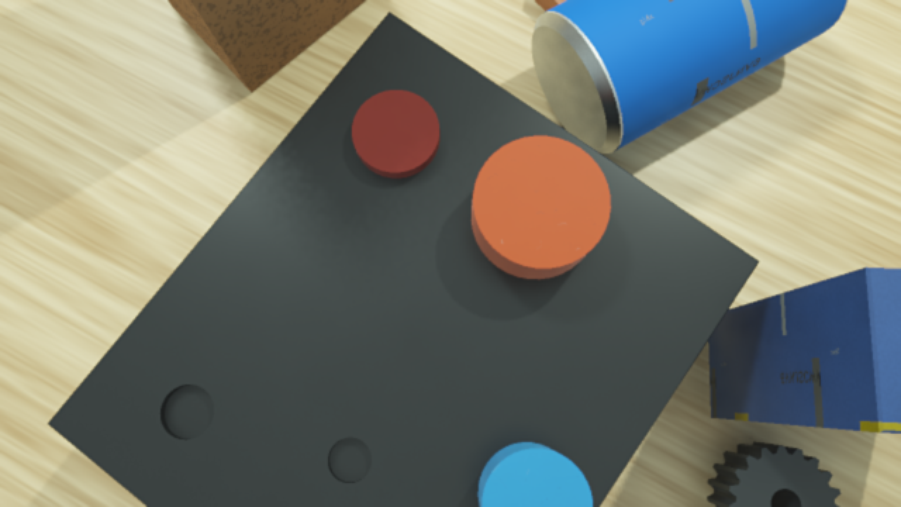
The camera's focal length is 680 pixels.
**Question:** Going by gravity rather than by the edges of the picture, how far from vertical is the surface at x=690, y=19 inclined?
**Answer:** Approx. 74 deg.

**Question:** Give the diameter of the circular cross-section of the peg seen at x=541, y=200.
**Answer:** Approx. 1.7 in.

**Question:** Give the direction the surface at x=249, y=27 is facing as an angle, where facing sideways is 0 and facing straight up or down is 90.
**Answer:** Approx. 0 deg.

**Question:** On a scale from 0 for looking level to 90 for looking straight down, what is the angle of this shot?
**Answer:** Approx. 78 deg.

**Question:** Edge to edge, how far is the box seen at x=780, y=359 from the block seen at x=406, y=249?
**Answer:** Approx. 0.5 in.

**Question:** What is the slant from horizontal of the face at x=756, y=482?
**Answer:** Approx. 0 deg.

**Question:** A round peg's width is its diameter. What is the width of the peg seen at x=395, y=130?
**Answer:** Approx. 1.2 in.

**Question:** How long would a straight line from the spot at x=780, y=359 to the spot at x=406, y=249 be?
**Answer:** Approx. 5.3 in.

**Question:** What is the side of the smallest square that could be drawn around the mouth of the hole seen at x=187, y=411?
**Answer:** Approx. 0.7 in.

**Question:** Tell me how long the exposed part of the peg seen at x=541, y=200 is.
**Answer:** Approx. 0.8 in.

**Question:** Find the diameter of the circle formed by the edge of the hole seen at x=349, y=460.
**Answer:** Approx. 0.6 in.

